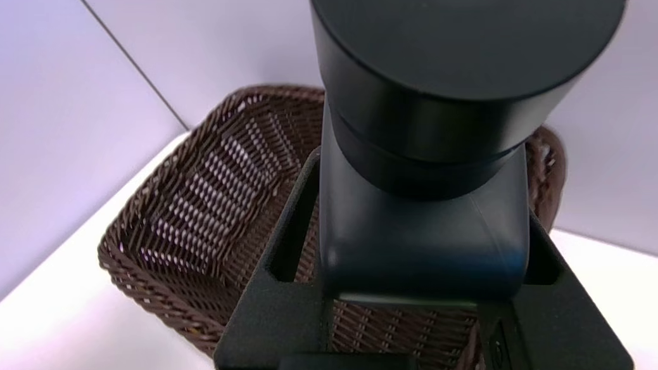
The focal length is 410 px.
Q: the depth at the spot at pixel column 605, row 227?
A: About 295 millimeters.
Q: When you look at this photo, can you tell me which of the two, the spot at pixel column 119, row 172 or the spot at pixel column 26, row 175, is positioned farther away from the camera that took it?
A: The spot at pixel column 119, row 172.
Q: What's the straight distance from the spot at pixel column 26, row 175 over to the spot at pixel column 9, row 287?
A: About 131 millimeters.
